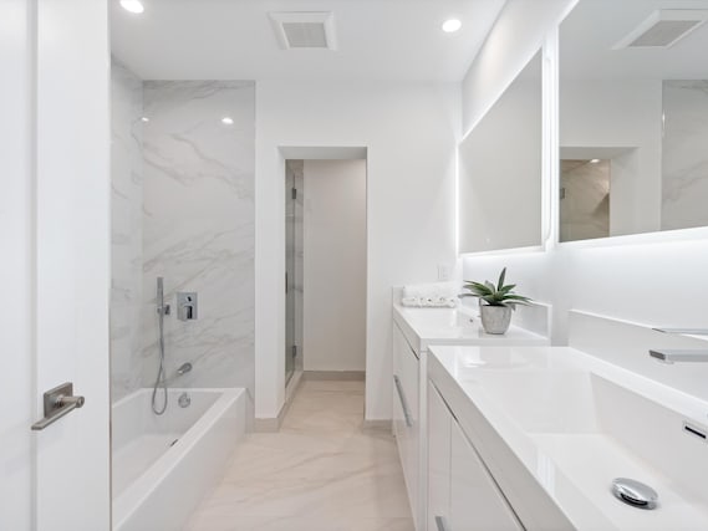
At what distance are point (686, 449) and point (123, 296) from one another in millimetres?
2802

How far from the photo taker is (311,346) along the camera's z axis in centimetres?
359

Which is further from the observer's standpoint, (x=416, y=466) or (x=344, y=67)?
(x=344, y=67)

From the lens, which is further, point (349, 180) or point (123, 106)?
point (349, 180)

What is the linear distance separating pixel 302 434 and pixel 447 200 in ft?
6.52

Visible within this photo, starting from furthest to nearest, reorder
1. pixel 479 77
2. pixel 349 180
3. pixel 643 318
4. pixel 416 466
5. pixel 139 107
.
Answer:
1. pixel 349 180
2. pixel 139 107
3. pixel 479 77
4. pixel 416 466
5. pixel 643 318

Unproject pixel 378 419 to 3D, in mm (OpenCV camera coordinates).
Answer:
(184, 1124, 2519)

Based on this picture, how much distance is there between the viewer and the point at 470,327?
1641mm

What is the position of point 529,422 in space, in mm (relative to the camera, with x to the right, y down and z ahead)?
(447, 399, 869)

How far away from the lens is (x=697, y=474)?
0.60 meters

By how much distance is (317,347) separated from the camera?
3.58 m

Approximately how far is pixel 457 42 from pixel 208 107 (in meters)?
1.76

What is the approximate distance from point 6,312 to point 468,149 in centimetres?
234

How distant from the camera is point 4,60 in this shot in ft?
2.26

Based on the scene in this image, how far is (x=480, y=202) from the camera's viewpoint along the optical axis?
6.90 feet

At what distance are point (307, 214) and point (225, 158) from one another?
115 centimetres

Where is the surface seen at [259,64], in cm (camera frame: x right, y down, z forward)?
(-63, -135, 234)

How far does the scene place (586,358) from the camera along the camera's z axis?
1091 millimetres

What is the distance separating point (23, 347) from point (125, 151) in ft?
6.92

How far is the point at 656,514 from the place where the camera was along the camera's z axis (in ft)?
1.79

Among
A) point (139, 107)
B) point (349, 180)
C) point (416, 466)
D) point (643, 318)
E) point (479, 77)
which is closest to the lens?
point (643, 318)

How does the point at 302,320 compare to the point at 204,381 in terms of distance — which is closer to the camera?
the point at 204,381

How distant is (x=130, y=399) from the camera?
2377 mm
